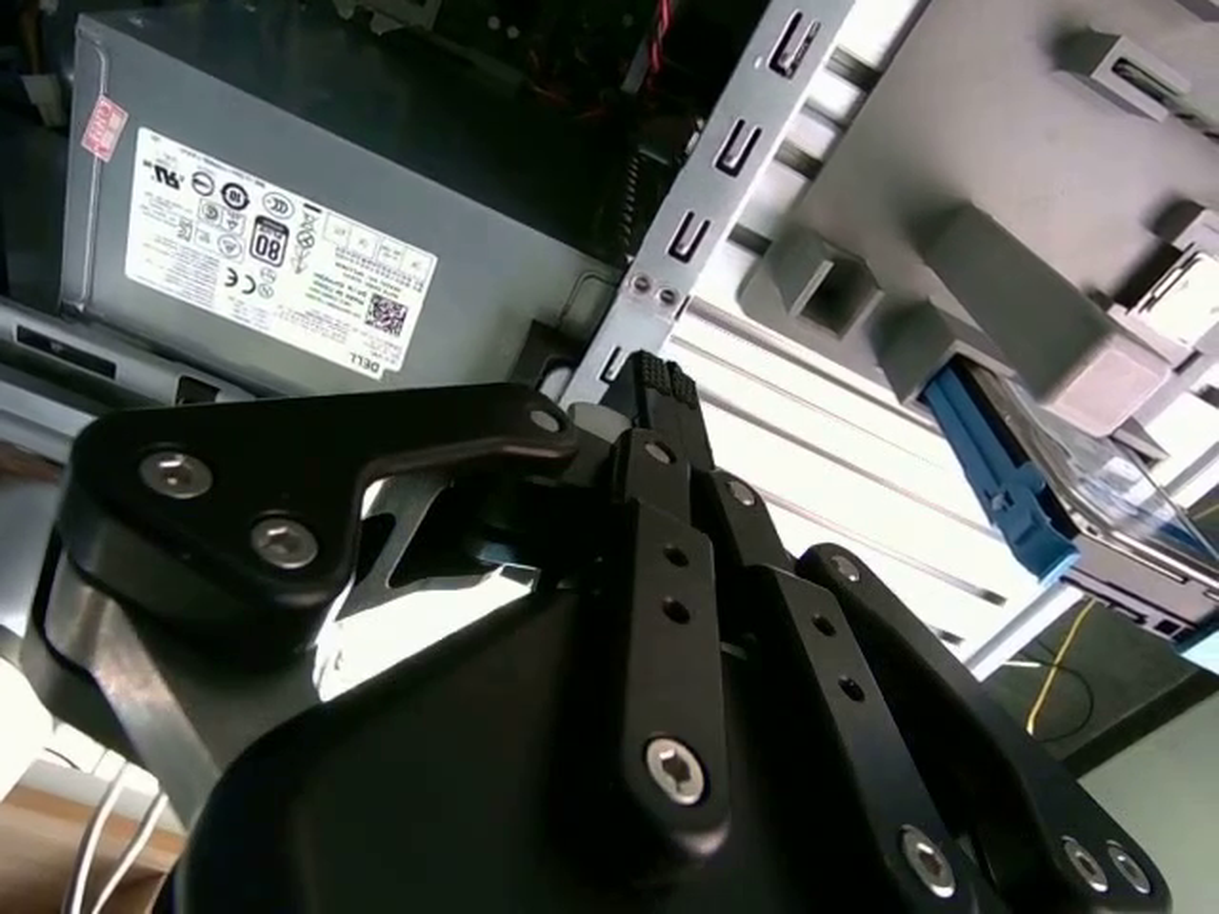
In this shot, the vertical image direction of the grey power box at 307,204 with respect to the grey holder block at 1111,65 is down.
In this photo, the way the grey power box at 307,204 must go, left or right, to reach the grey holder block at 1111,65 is right.
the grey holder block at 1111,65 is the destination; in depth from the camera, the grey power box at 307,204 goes farther
